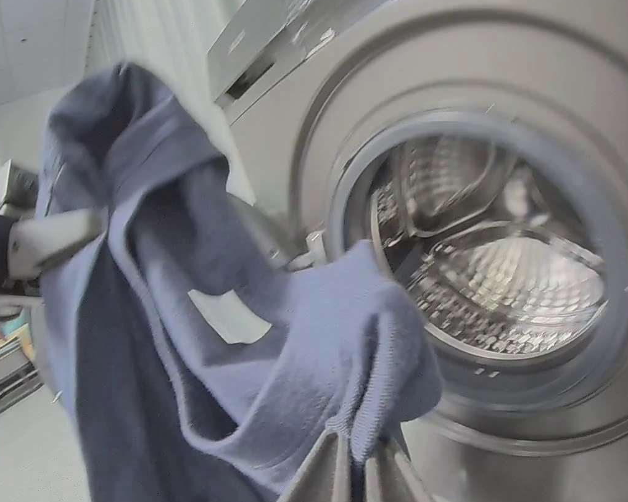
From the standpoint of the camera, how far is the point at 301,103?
336mm

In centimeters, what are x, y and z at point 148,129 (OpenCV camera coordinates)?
(-8.0, -5.8, 14.2)

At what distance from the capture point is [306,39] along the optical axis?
0.288m

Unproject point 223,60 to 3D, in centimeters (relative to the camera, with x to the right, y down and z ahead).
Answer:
(-13.1, -26.3, 40.4)

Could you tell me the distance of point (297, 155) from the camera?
381mm

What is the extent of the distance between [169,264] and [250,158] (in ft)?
1.170

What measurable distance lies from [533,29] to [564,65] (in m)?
0.031

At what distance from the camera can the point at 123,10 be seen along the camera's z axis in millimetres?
1873

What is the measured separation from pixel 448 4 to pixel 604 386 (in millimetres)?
340

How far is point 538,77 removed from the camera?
16.8 centimetres

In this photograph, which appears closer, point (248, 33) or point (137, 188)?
point (137, 188)

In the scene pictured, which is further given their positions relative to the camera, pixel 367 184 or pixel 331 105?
pixel 367 184

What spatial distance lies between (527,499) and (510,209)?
45.4cm

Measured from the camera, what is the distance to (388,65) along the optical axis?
250 mm

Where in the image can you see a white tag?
(234, 317)

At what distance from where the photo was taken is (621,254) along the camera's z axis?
0.544ft

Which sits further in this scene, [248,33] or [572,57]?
[248,33]

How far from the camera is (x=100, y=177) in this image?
144 millimetres
